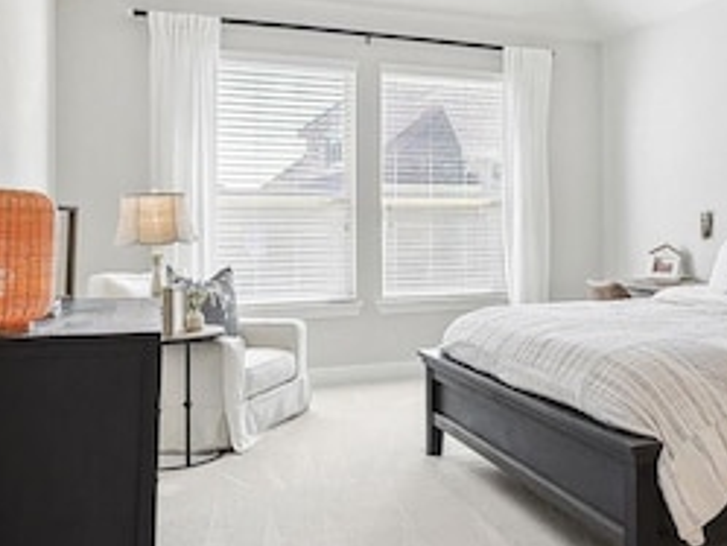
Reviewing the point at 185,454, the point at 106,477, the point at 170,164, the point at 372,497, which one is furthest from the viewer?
the point at 170,164

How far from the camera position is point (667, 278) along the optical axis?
579cm

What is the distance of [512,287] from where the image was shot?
6.77 metres

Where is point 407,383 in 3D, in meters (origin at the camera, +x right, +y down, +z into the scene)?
(0.34, 0.76, 6.40)

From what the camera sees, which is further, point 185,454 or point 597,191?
point 597,191

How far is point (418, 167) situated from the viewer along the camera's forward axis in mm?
6693

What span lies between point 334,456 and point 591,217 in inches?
133

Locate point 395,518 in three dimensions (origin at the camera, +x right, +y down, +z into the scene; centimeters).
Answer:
(15, 93, 360)

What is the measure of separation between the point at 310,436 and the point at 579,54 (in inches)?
148

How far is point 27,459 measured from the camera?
2.54m

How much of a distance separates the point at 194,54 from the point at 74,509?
4053 millimetres

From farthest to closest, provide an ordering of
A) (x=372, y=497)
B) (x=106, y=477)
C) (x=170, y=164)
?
(x=170, y=164) → (x=372, y=497) → (x=106, y=477)

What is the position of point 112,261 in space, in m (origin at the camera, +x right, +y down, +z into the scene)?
(-1.47, -0.09, 6.14)

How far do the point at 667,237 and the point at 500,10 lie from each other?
208 cm

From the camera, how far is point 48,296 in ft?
8.73

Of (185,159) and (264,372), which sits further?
(185,159)

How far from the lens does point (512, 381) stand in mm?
3542

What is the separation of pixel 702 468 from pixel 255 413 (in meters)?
2.83

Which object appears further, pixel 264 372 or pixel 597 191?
pixel 597 191

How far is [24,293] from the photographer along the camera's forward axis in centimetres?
259

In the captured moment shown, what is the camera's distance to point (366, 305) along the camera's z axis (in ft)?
21.7

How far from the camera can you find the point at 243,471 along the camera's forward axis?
4.41 metres

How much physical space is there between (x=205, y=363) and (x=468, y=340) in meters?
1.35
